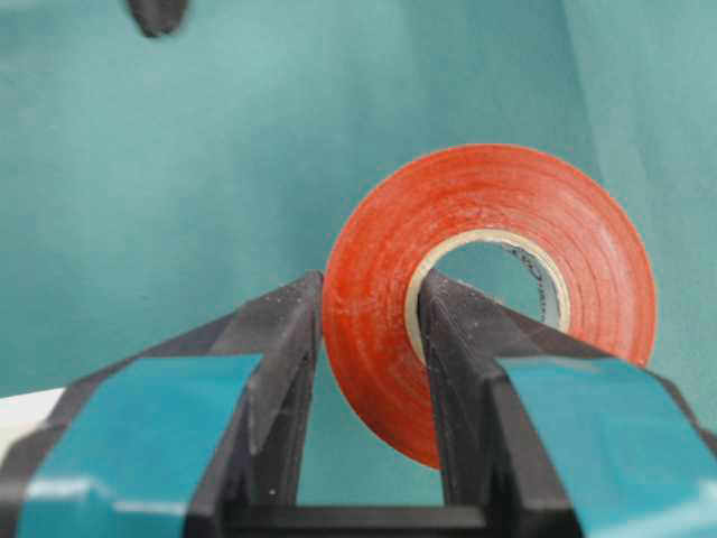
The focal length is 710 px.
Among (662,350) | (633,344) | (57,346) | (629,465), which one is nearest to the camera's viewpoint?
(629,465)

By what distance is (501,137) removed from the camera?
268 millimetres

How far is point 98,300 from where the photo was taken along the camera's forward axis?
10.74 inches

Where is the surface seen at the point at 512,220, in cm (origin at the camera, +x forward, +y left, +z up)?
(15.0, -3.5, 0.9)

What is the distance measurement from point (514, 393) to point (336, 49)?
22.1 centimetres

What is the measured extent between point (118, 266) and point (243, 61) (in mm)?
95

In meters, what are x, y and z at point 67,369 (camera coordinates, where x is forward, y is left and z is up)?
(0.268, 0.105, -0.040)

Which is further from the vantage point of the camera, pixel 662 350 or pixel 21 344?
pixel 21 344

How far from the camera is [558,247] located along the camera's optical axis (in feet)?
0.49

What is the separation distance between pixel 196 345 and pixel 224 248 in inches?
6.43

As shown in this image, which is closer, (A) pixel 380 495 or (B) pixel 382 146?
(A) pixel 380 495

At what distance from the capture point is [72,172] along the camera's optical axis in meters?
0.28

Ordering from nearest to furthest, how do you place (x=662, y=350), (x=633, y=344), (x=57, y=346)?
(x=633, y=344) → (x=662, y=350) → (x=57, y=346)

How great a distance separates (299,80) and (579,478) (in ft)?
0.77

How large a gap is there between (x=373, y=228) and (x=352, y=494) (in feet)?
0.43

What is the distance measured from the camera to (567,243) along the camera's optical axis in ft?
0.49

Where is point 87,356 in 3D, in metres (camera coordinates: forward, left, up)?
(0.269, 0.098, -0.035)

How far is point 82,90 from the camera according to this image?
0.956 feet

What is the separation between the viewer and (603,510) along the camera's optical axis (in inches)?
2.64

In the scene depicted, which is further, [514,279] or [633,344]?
[514,279]

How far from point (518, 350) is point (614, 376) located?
0.059 ft

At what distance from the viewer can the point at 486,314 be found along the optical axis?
4.91 inches

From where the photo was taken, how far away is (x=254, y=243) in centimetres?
27.0
